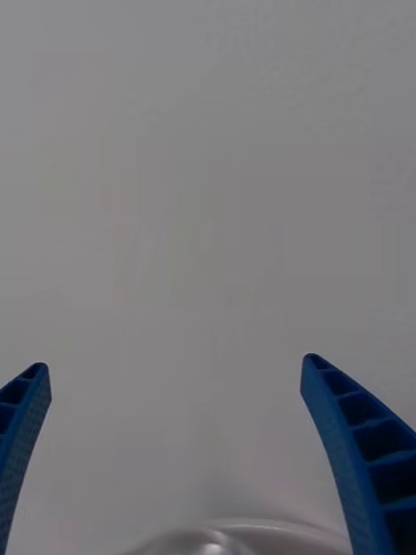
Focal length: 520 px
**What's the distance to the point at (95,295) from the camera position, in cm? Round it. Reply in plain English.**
Along the camera's viewing axis, the point at (95,295) is 24 centimeters out.

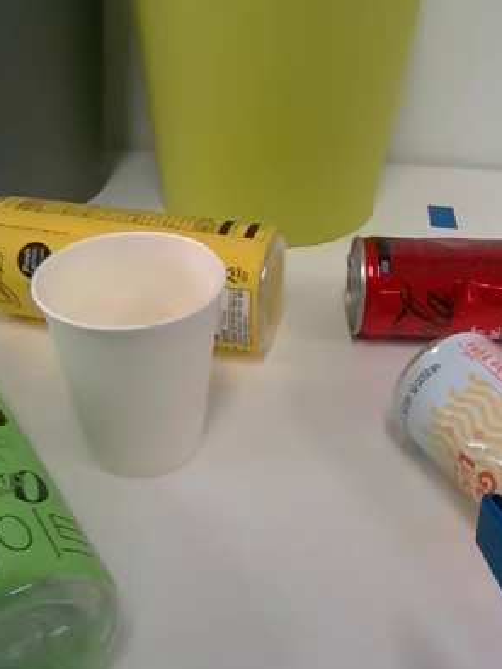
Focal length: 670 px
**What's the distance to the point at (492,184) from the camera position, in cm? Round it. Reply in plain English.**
Along the camera's viewing axis, the point at (492,184) is 55 centimeters out.

